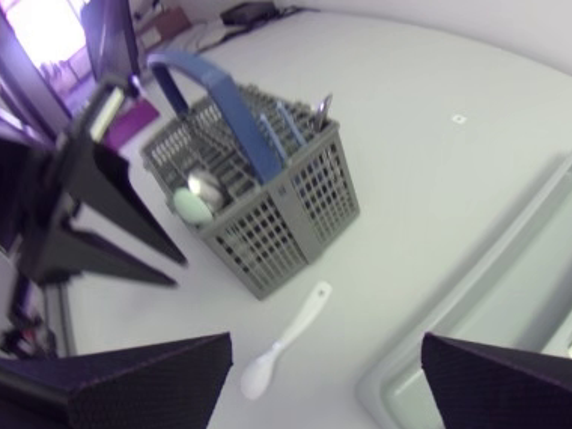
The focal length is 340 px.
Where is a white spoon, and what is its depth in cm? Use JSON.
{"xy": [286, 339], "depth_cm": 30.8}
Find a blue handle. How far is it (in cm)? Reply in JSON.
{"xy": [226, 112], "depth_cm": 20.1}
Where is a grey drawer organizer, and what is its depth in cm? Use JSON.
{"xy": [502, 301], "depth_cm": 27.0}
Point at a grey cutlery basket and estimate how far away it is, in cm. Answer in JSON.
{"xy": [301, 197], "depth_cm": 28.6}
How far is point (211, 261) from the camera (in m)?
0.388
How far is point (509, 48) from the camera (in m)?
0.508
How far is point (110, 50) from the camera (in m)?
0.837
